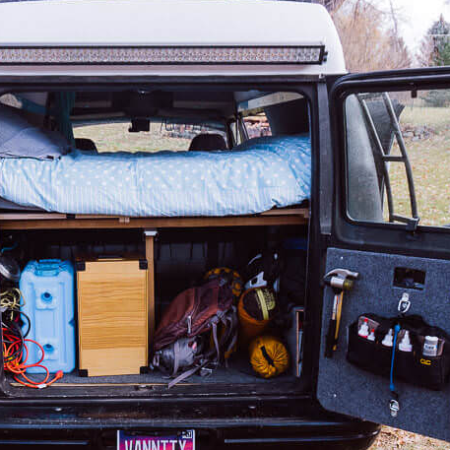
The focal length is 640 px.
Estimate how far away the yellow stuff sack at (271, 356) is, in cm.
341.8
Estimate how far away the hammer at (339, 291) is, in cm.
279.8
